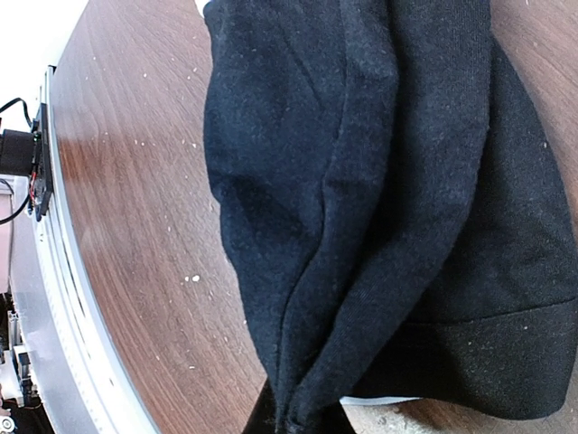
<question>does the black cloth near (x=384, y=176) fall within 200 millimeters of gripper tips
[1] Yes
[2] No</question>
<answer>1</answer>
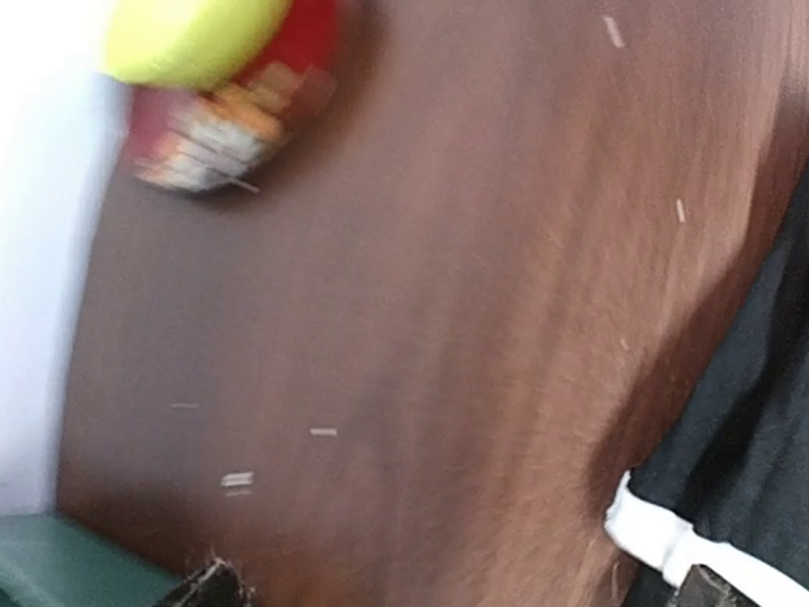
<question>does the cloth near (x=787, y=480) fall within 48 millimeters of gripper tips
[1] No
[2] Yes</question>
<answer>1</answer>
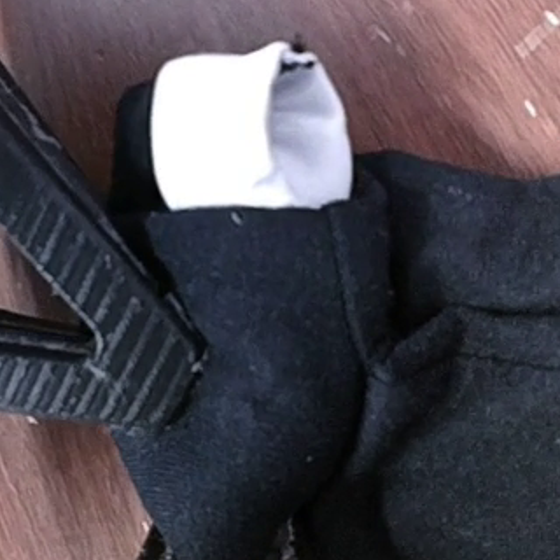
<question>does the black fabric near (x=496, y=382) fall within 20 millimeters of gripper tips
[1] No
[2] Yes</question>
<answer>1</answer>
